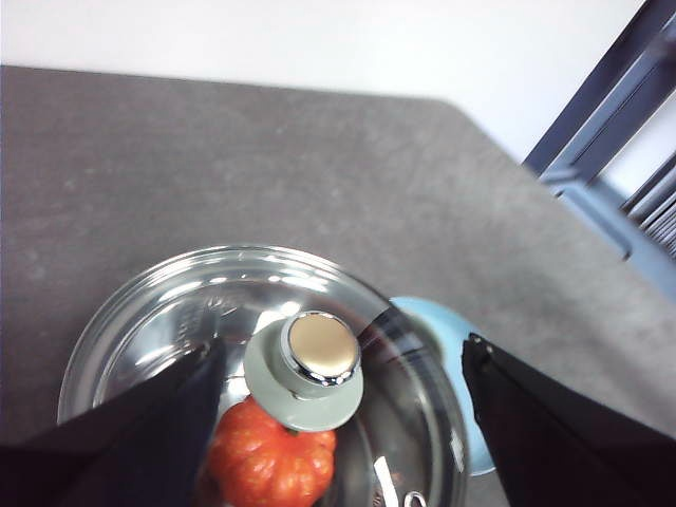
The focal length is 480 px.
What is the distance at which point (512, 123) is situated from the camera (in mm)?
1215

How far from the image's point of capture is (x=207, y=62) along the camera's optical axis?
2.412ft

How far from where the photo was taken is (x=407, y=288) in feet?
1.972

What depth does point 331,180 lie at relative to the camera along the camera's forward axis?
0.700 m

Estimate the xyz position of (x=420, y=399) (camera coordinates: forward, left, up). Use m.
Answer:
(0.332, -0.052, -0.101)

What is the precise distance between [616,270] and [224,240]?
2.237ft

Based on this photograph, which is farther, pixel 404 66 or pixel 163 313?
pixel 404 66

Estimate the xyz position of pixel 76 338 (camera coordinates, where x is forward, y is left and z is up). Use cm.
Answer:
(40.0, 22.3, -7.0)

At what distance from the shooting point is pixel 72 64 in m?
0.641

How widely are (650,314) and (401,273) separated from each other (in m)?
0.460

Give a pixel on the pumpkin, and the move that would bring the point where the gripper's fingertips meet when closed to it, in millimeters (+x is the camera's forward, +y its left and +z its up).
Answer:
(271, 463), offset (148, 43, -95)

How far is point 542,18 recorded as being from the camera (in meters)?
0.980

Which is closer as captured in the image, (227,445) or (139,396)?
(139,396)

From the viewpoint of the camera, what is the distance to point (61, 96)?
0.598 m

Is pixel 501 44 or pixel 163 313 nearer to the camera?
pixel 163 313

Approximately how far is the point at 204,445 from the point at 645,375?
72.0cm

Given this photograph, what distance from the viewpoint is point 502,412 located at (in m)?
0.109

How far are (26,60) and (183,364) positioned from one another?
676 millimetres
